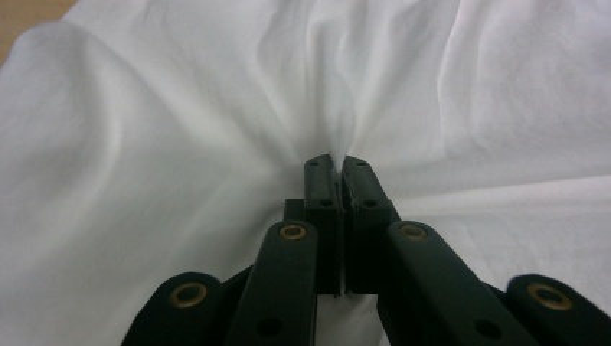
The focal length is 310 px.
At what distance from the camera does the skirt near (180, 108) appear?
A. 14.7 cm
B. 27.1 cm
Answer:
A
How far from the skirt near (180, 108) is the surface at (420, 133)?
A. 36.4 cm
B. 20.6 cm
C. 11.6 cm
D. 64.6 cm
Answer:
C
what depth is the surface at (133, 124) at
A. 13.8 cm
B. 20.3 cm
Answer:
A
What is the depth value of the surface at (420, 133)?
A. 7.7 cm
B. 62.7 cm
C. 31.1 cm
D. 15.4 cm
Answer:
D
